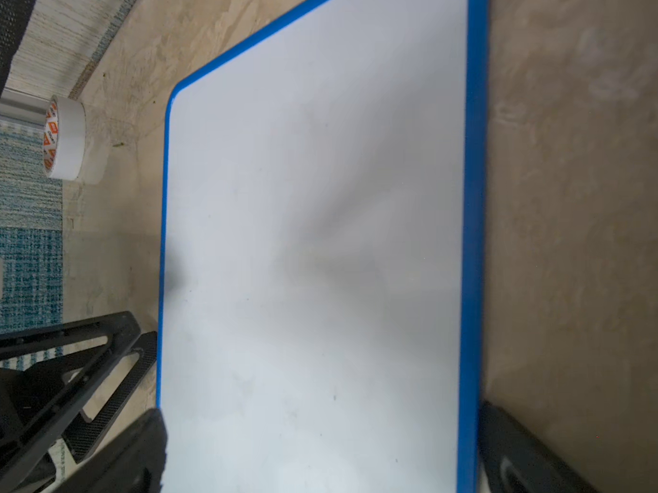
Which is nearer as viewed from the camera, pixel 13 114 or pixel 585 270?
pixel 585 270

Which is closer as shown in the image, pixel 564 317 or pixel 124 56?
pixel 564 317

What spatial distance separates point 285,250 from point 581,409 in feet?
0.39

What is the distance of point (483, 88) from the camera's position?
102 millimetres

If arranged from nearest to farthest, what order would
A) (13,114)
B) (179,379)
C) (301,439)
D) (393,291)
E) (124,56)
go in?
(393,291) → (301,439) → (179,379) → (124,56) → (13,114)

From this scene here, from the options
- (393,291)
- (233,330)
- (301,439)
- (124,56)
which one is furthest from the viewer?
(124,56)

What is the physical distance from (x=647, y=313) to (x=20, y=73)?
0.64 m

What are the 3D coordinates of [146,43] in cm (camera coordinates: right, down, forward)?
(-15.8, -16.3, 27.5)

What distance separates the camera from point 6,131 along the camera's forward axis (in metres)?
0.46

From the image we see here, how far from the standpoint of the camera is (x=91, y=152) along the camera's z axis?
361 mm

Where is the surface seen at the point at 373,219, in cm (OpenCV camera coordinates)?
(1.7, -1.0, 12.6)

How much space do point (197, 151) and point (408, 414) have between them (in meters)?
0.19

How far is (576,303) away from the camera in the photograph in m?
0.09

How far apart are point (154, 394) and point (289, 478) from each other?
0.481 feet

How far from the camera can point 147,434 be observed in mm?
85

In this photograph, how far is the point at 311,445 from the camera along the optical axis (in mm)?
139

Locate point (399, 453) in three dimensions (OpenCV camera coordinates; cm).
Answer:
(2.5, 7.0, 11.6)

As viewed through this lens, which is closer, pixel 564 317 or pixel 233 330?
pixel 564 317

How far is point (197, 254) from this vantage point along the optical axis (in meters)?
0.20

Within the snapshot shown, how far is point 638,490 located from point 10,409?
23.7 cm

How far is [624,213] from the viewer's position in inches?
3.21

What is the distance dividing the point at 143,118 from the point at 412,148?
254 mm

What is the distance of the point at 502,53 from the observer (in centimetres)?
10.0
